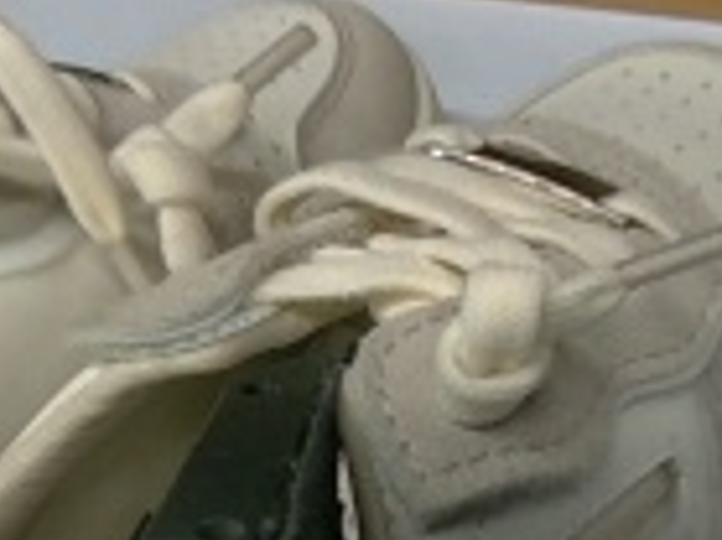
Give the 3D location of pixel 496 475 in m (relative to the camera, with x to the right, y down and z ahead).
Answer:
(0.011, 0.016, 0.087)

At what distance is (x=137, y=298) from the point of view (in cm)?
10.4

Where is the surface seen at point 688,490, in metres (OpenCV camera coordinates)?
(0.031, 0.021, 0.102)

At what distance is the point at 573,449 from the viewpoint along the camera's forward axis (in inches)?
3.58

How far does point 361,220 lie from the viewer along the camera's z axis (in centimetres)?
10.8

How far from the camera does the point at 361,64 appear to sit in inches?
7.08

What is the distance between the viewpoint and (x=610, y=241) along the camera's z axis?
0.101 m

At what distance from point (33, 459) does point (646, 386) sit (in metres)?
0.055

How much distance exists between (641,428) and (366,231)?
0.104 ft

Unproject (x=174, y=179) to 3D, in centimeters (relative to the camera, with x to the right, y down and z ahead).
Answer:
(-1.8, -0.9, 11.6)

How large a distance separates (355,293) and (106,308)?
2.5 centimetres

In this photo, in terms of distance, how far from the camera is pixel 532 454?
0.292 feet

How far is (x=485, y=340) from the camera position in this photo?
0.086 meters

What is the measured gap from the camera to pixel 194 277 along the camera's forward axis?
0.104 meters

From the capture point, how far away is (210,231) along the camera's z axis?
4.60 inches
